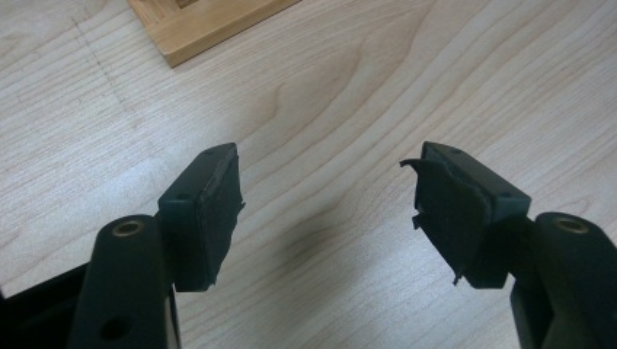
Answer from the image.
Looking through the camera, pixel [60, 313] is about 62mm away.
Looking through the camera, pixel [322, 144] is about 155mm away.
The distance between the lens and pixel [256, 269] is 139mm.
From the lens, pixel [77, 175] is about 145mm away.
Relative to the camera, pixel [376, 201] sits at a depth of 150mm.
